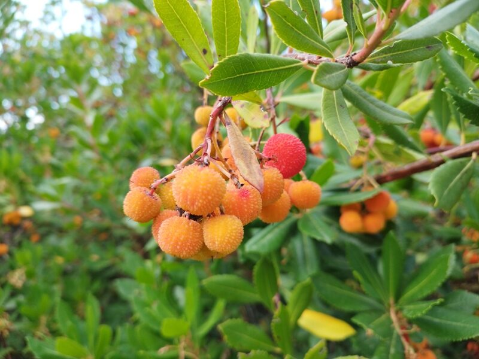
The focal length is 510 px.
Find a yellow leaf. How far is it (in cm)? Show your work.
Position in the image: (325, 325)
Edges: (299, 318), (353, 334)
Apparent size = sqrt((353 - 299)**2 + (334 - 318)**2) = 56 px
True size ~ 3.2 cm
Depth = focal length * true size / apparent size = 510 * 3.2 / 56 = 29.1 cm
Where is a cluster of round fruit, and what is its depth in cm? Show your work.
Position in the image: (218, 200)
Edges: (134, 220), (317, 184)
Apparent size = sqrt((317 - 134)**2 + (220 - 184)**2) = 187 px
True size ~ 6.7 cm
Depth = focal length * true size / apparent size = 510 * 6.7 / 187 = 18.3 cm
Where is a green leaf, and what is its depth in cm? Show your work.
Position in the image: (248, 73)
Edges: (199, 83), (301, 64)
Apparent size = sqrt((301 - 199)**2 + (83 - 64)**2) = 104 px
True size ~ 3.5 cm
Depth = focal length * true size / apparent size = 510 * 3.5 / 104 = 17.2 cm
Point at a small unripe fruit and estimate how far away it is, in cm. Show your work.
Position in the image: (199, 189)
Edges: (173, 186), (224, 192)
Apparent size = sqrt((224 - 173)**2 + (192 - 186)**2) = 51 px
True size ~ 1.8 cm
Depth = focal length * true size / apparent size = 510 * 1.8 / 51 = 18.0 cm
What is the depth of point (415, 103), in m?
0.30
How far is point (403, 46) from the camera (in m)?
0.18
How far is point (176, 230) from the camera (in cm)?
17.9
